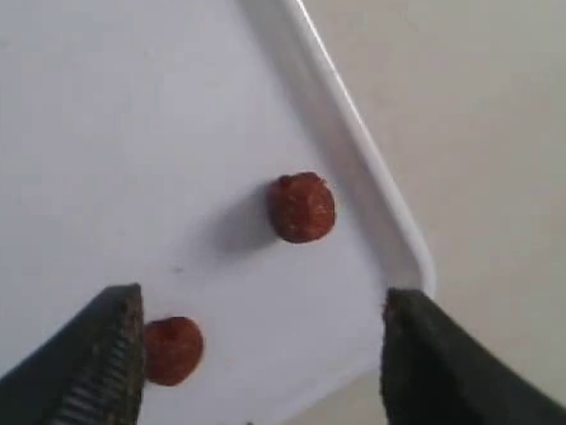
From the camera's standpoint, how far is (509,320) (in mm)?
287

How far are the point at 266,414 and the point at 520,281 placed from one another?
12.5cm

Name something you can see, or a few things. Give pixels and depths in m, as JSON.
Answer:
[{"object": "flat white plastic tray", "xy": [51, 80], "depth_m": 0.221}]

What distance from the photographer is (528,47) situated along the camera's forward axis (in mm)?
265

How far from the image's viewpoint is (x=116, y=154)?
231mm

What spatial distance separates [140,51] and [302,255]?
0.334 feet

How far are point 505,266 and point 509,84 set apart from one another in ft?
0.260

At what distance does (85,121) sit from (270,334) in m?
0.111

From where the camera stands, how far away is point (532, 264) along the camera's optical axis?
28.5cm

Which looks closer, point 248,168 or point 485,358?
point 485,358

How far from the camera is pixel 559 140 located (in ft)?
0.906

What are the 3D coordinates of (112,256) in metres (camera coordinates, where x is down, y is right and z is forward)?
(0.017, -0.065, 0.238)

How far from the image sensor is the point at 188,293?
0.248 m

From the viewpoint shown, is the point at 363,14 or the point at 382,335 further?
the point at 382,335

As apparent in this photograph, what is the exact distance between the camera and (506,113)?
0.879 ft

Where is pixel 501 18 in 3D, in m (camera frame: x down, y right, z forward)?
(-0.081, 0.091, 0.259)

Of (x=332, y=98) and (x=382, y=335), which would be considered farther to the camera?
(x=382, y=335)

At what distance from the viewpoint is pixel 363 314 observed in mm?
267
